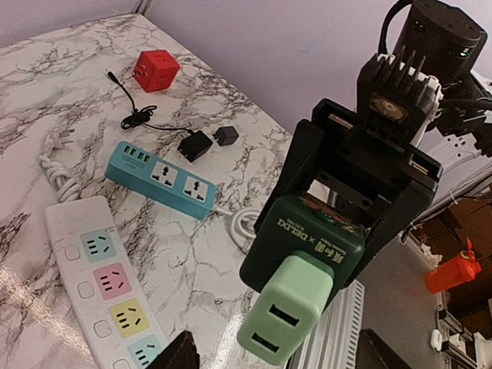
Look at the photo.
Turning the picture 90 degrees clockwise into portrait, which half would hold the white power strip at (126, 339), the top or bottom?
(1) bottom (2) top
(2)
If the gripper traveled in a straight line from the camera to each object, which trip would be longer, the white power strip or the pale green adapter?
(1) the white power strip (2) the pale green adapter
(1)
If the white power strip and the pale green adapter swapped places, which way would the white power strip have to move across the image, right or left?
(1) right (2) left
(1)
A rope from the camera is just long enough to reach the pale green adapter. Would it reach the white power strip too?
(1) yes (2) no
(2)
